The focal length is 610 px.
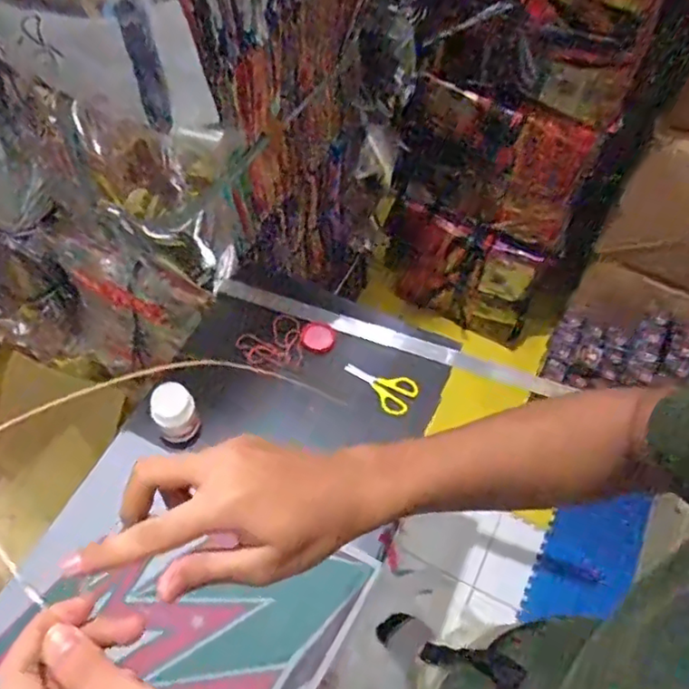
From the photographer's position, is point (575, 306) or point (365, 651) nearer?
point (365, 651)

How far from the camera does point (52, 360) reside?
4.808ft

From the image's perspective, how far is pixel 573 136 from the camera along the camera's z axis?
1.27 metres

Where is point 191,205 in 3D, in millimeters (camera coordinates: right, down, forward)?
(-242, -221, 945)

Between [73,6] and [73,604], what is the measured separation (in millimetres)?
624

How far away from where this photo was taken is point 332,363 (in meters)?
0.94

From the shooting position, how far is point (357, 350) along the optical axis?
95.8cm

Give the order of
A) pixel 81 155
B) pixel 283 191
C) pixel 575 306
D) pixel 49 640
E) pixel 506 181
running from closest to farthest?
pixel 49 640
pixel 81 155
pixel 283 191
pixel 506 181
pixel 575 306

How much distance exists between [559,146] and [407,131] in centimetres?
40.3

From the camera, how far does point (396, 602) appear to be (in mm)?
1461

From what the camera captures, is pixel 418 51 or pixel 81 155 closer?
pixel 81 155

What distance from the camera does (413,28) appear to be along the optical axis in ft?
4.29

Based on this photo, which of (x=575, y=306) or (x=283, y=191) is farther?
(x=575, y=306)

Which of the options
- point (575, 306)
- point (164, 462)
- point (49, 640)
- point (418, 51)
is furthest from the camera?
point (575, 306)

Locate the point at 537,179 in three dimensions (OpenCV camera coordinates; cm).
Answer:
(44.7, -38.4, 142.7)

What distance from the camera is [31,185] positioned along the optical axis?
104.7 cm

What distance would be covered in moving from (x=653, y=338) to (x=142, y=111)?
1.33 meters

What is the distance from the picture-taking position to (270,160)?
3.592 feet

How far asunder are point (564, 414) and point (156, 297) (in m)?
0.85

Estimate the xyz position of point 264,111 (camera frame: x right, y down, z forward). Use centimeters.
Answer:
(-13.4, -38.8, 99.7)

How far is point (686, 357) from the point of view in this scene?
1499mm

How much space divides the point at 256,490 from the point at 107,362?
1.17 metres

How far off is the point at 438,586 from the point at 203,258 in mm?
977
